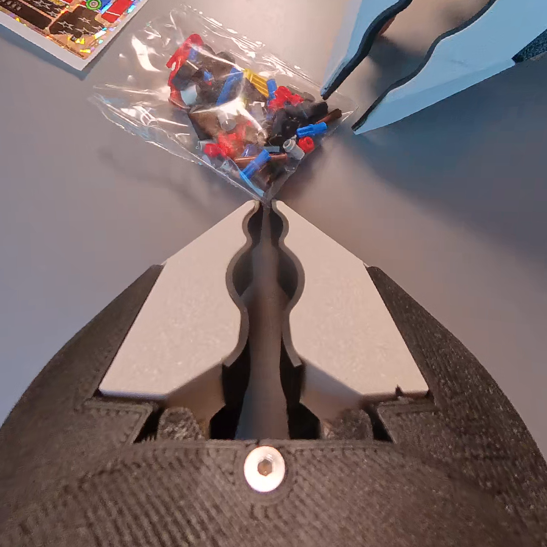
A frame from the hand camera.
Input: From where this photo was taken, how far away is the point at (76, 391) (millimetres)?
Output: 66 mm.
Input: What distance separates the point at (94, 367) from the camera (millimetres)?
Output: 70 mm.
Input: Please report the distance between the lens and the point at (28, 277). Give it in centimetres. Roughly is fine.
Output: 15 cm.
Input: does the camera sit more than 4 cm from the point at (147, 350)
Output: Yes.
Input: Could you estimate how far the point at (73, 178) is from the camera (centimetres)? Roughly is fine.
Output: 16 cm.
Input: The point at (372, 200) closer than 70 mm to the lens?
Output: No.
